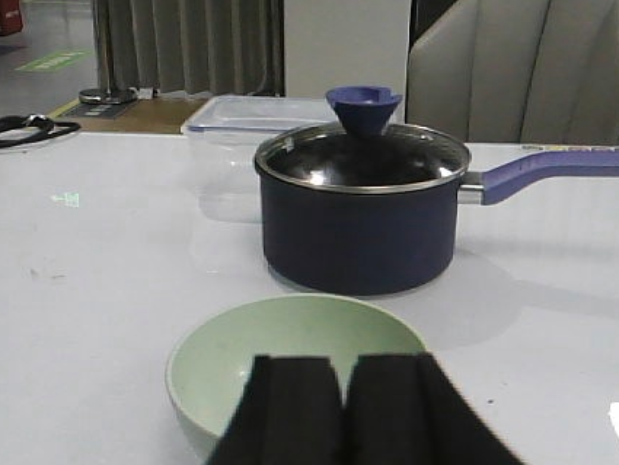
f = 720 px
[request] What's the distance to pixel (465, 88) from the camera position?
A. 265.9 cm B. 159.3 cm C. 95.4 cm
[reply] B. 159.3 cm
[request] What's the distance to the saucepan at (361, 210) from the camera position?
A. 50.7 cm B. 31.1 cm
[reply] A. 50.7 cm
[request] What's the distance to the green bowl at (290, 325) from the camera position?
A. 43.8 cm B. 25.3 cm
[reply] A. 43.8 cm
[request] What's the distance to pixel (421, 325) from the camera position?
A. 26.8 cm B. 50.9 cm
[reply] B. 50.9 cm
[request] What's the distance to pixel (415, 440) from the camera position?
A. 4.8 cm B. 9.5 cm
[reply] B. 9.5 cm
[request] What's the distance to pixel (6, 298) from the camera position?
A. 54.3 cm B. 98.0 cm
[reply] A. 54.3 cm
